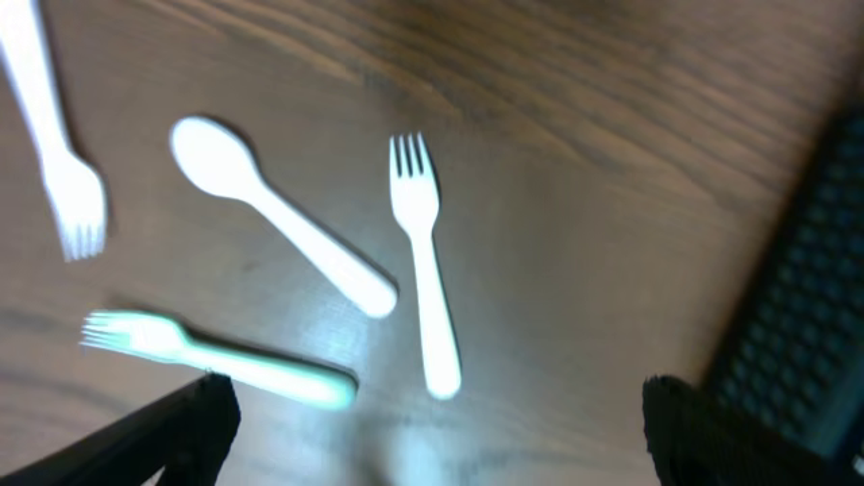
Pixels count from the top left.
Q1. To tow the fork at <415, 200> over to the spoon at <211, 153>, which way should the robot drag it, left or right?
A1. Left

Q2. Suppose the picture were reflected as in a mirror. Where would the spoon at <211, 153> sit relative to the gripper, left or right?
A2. Right

